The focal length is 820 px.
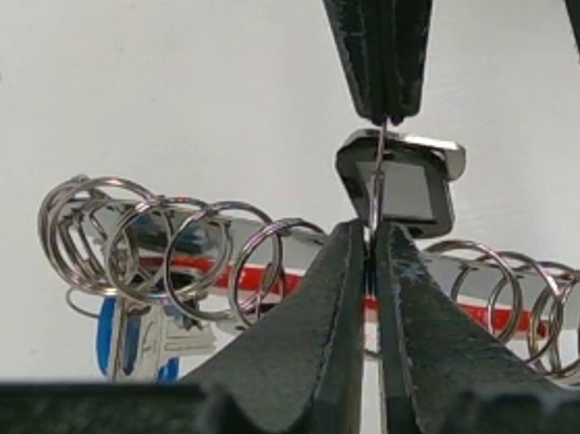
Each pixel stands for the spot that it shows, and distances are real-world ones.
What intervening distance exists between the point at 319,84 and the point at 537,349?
30.7cm

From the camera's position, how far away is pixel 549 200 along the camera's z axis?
1.346 feet

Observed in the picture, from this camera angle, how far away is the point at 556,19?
17.57 inches

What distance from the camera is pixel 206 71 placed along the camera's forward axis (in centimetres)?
48.6

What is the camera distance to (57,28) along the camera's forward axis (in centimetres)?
52.4

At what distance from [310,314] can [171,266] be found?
67mm

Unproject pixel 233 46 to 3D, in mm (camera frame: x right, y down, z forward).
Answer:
(-33, -102, 488)

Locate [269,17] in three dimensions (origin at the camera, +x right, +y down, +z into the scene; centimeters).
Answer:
(-1.2, -12.1, 49.0)

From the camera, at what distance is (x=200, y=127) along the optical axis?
1.554 feet

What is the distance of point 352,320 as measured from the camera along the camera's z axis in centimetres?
10.6

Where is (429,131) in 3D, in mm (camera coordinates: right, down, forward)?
(77, -47, 440)

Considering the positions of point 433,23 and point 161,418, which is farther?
point 433,23

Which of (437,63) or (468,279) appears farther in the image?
(437,63)

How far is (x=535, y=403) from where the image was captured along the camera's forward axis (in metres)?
0.033

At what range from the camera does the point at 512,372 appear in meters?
0.081

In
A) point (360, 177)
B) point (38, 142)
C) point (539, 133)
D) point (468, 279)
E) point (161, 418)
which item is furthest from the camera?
point (38, 142)

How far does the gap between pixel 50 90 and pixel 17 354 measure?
0.521ft

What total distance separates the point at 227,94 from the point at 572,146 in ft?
0.648

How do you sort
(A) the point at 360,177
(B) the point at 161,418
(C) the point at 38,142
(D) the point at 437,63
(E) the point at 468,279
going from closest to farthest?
(B) the point at 161,418, (A) the point at 360,177, (E) the point at 468,279, (D) the point at 437,63, (C) the point at 38,142

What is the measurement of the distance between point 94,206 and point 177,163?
0.302 metres

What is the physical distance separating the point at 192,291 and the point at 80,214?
28mm

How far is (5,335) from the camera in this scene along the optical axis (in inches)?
17.94

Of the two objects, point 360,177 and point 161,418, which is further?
point 360,177
